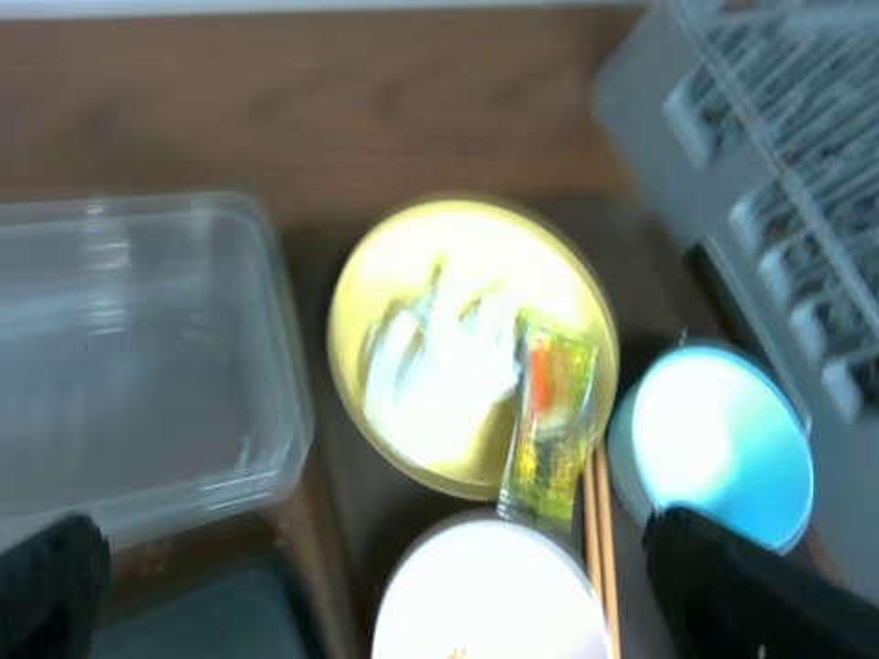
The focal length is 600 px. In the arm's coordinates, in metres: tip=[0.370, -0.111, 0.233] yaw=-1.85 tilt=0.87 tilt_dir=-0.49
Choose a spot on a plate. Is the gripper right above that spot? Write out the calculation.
Plate: pixel (403, 257)
Going straight down, the gripper lands at: (257, 563)
Offset right in the image ≈ 0.079 m
Offset up in the image ≈ 0.187 m
Image right, in the arm's axes = (cos(yaw), sin(yaw)) = (cos(-1.85), sin(-1.85)) = (-0.276, -0.961)
Image up, in the arm's axes = (-sin(yaw), cos(yaw)) = (0.961, -0.276)
Move = offset right * image right + offset up * image up = 0.079 * (-0.276, -0.961) + 0.187 * (0.961, -0.276) = (0.158, -0.128) m
New position = tip + move = (0.370, -0.111) + (0.158, -0.128) = (0.528, -0.239) m
Length of the move = sqrt(0.158^2 + (-0.128)^2) = 0.203 m
Lined up (within 0.02 m)? 0.203 >= 0.02, so no
